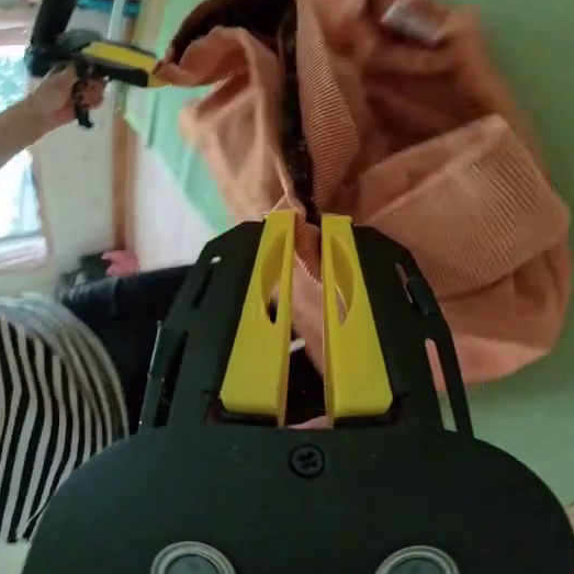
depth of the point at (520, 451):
225 millimeters
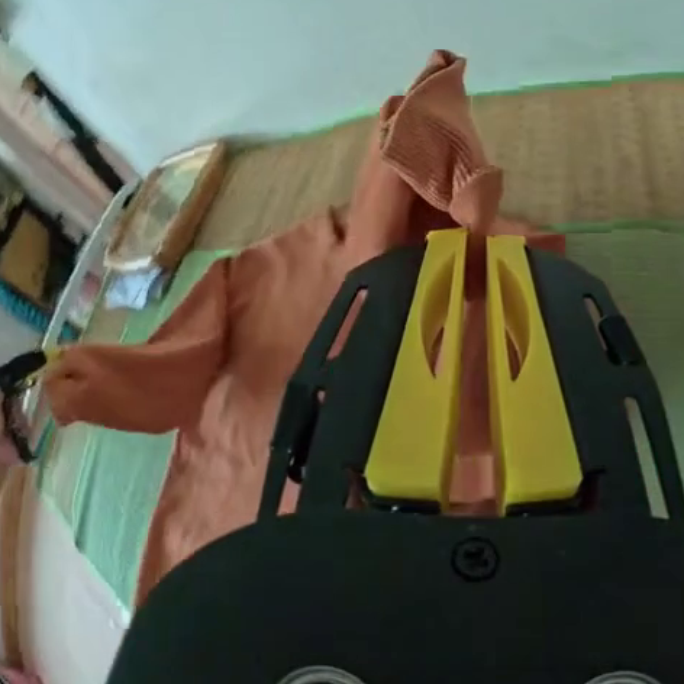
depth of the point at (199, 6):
590 millimeters
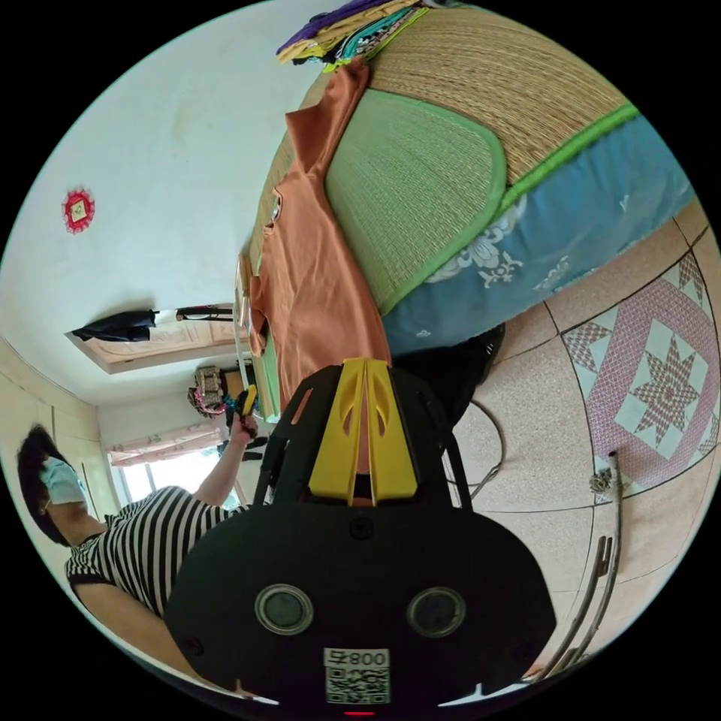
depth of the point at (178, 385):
2469 millimeters
